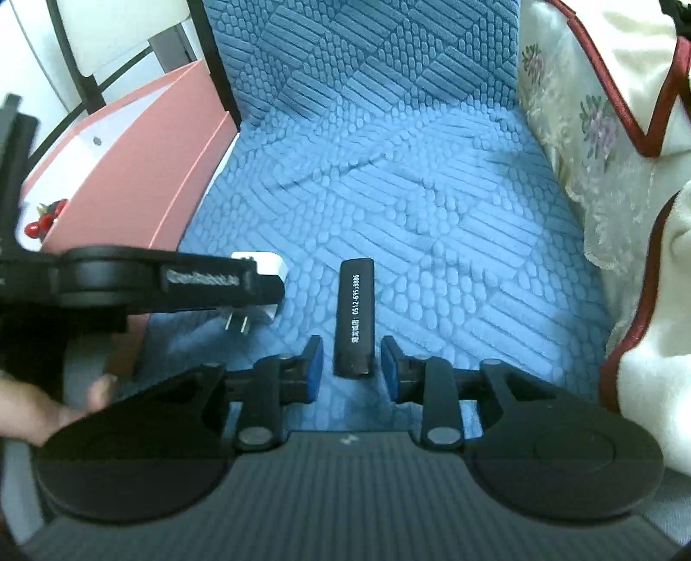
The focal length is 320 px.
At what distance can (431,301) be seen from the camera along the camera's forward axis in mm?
209

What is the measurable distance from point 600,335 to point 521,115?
10.67 inches

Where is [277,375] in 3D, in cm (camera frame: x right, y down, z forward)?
(-2.0, 3.0, 8.4)

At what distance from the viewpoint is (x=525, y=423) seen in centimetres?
5.5

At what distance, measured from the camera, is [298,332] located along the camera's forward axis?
21.3 centimetres

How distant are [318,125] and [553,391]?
1.206 feet

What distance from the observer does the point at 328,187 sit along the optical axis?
0.957 ft

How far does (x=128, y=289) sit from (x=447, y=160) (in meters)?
0.28

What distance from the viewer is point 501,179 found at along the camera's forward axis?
0.26 metres

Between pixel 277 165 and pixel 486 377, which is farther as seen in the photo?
pixel 277 165

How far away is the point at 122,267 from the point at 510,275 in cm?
22.5

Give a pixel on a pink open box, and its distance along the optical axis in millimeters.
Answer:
[143, 164], 233 millimeters

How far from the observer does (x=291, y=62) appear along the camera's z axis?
0.32m

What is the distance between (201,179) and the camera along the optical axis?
320mm

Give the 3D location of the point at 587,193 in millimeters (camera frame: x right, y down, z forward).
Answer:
(196, -62, 204)

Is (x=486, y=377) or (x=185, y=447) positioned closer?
(x=185, y=447)

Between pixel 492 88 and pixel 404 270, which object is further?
pixel 492 88

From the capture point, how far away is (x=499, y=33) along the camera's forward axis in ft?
0.82

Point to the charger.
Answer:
(270, 268)
